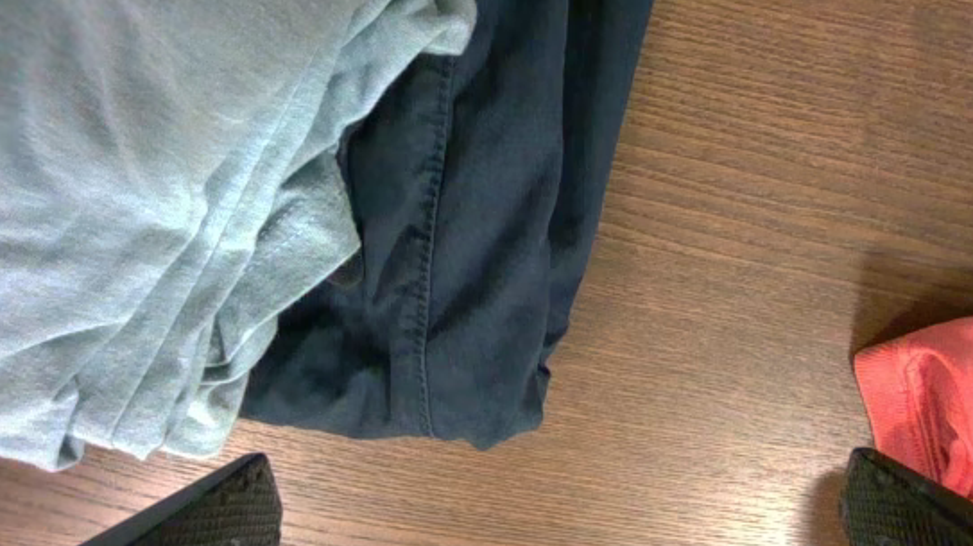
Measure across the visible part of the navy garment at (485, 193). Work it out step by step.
Actual size ≈ 8.3 cm
Edges: (344, 153), (596, 226)
Size in the image = √((596 − 344)² + (226 − 153)²) = 262 px
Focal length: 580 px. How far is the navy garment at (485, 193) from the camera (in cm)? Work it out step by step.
Distance from the camera = focal length × actual size / size in the image = 580 × 8.3 / 262 = 18.4 cm
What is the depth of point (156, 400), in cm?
14.9
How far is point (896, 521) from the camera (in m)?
0.080
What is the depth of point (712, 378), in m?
0.232
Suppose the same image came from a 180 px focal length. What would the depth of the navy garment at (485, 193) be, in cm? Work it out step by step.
Distance from the camera = focal length × actual size / size in the image = 180 × 8.3 / 262 = 5.7 cm
